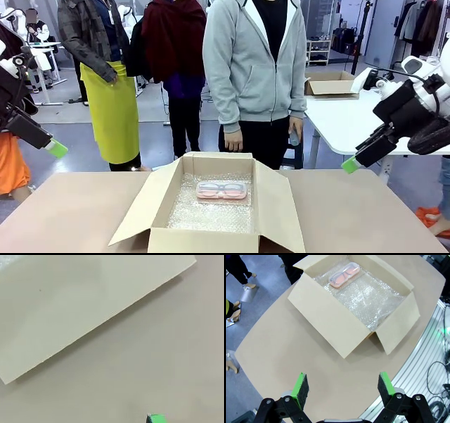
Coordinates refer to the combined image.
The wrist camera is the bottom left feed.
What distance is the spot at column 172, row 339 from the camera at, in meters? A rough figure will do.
0.46 m
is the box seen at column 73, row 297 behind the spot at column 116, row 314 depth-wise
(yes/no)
No
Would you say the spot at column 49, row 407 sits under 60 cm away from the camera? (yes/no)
Yes
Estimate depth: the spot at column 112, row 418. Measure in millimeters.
421 mm
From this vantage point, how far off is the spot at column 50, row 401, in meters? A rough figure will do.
0.41 m
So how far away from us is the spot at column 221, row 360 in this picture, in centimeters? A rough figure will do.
47 cm
